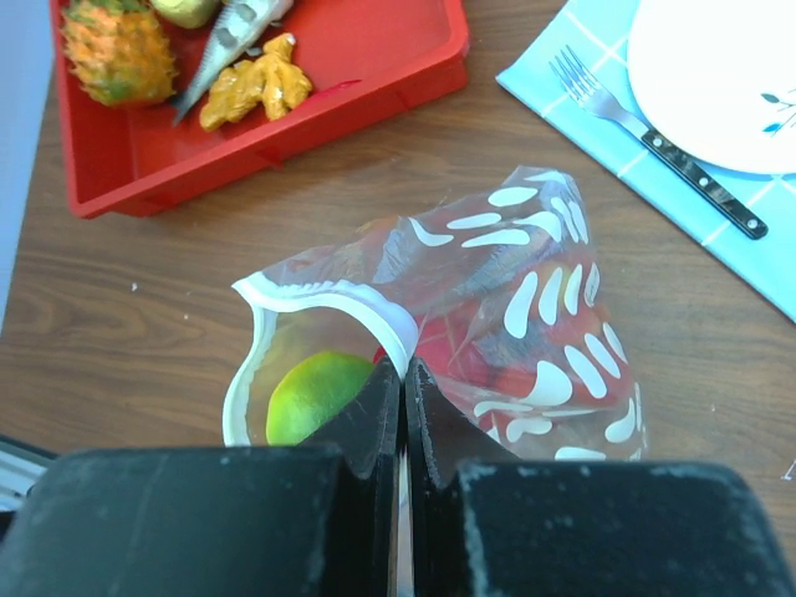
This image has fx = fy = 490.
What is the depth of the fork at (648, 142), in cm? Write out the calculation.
True span ≈ 21.6 cm
Edge pixels: (555, 59), (755, 239)
Span in the image = √((755 - 555)² + (239 - 59)²) = 269 px
Distance from the camera = focal length · true span / span in the image = 490 · 21.6 / 269 = 39.3 cm
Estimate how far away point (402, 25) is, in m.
0.475
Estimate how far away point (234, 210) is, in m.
0.530
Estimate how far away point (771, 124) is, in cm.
35.7
